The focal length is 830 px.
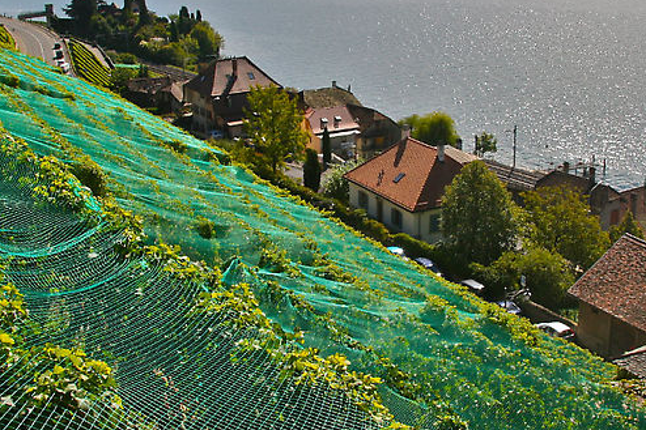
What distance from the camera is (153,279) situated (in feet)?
37.4

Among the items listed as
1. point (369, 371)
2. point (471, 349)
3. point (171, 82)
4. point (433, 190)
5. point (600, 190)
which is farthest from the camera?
point (171, 82)

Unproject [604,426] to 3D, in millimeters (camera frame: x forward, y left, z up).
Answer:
(10882, -3713, -2786)

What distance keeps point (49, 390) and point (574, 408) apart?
6946 millimetres

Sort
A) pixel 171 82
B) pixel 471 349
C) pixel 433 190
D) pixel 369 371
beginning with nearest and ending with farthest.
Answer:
pixel 369 371 < pixel 471 349 < pixel 433 190 < pixel 171 82

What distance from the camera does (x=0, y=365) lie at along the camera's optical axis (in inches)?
317

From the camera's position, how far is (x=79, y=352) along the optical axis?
846cm

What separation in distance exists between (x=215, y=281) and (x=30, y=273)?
8.12 ft

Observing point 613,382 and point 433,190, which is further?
point 433,190

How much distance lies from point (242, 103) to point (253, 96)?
48.7 feet

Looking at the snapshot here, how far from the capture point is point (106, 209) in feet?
45.7

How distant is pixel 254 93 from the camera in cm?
4224

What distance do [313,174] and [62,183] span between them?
79.0 feet

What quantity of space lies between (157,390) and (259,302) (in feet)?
11.3

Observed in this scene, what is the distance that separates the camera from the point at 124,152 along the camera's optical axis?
2041 cm

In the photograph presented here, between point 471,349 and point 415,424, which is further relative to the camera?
point 471,349

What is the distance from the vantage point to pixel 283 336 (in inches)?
417

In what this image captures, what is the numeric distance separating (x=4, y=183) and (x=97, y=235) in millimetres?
2977

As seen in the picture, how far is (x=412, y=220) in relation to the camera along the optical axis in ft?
111

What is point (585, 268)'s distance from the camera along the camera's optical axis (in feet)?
107

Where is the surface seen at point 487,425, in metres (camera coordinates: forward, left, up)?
(9.89, -1.96, -2.51)

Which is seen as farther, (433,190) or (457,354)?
(433,190)

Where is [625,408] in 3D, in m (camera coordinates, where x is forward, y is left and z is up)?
(12.42, -4.56, -2.91)
